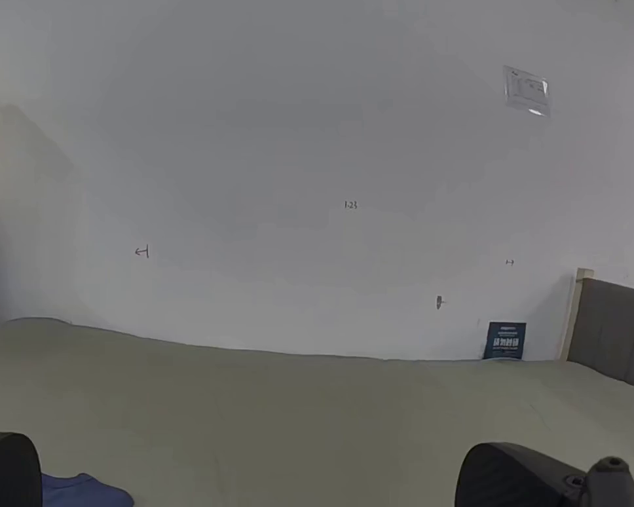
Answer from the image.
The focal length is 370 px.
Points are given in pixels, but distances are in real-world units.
How far would I have to move to get from the spot at pixel (x=122, y=122) to the spot at pixel (x=318, y=19) in a straight line?
around 727 mm
The spot at pixel (x=122, y=122) — depth?
around 1029 mm
From where the camera stands, is the spot at pixel (x=176, y=288) or the spot at pixel (x=564, y=321) closer?
the spot at pixel (x=176, y=288)
Which has the larger depth value, the spot at pixel (x=540, y=312) or the spot at pixel (x=318, y=19)?
the spot at pixel (x=540, y=312)
How far off is the spot at pixel (x=478, y=69) from whoever took this picture?
around 1168 mm
how far is the spot at pixel (x=478, y=69) from the spot at pixel (x=564, y=321) in real life
around 995 mm
Tell me how far into the scene the spot at pixel (x=519, y=243) sits, measured from the camera.
around 1237 mm
